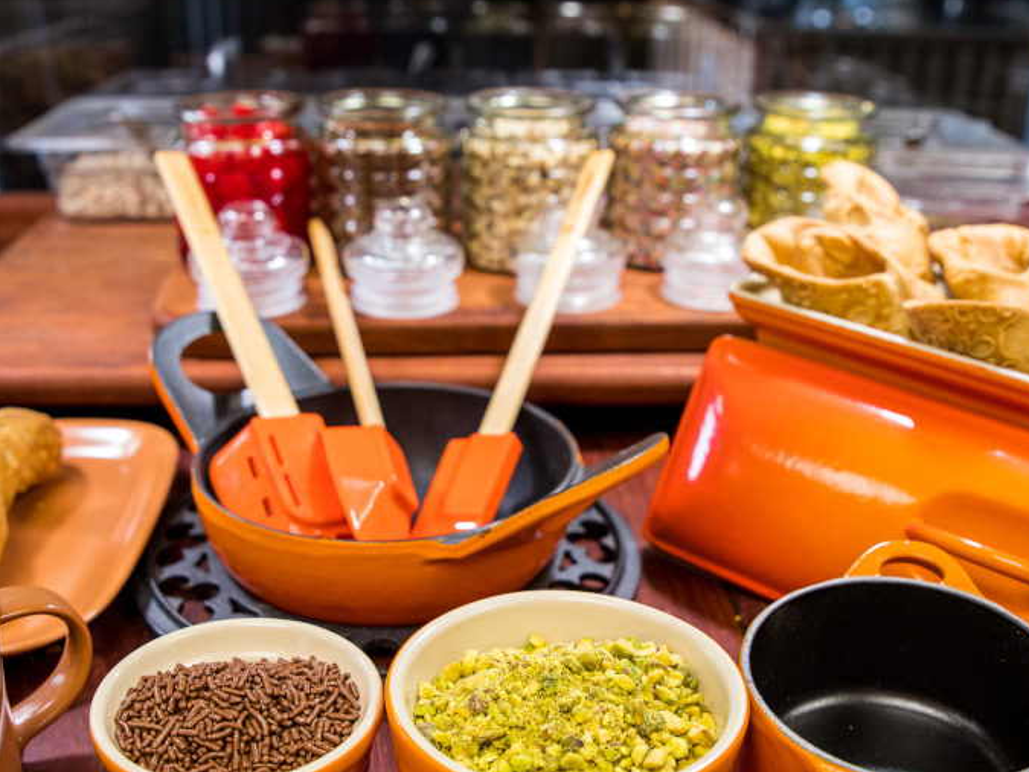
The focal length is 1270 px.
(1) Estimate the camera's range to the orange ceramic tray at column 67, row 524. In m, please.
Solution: Around 0.526 meters.
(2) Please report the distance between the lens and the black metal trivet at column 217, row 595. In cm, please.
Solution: Around 47.7 centimeters.
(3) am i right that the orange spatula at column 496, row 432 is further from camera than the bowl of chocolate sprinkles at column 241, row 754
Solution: Yes.
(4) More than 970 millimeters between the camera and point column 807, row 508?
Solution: No.
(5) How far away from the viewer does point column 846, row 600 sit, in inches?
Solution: Around 15.9 inches.
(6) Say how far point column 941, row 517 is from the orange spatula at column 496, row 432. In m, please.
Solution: Around 0.165 meters.
